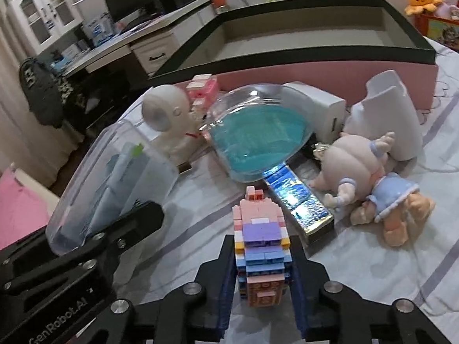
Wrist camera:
Prompt: Give your best guess for how wide the block toy near [261, 235] is. I need it in cm. Roughly is fine.
Response: 2 centimeters

Prompt: How far from the camera would you say the block toy near [261, 235] is? I need it in cm. Roughly is fine.
Response: 10 centimeters

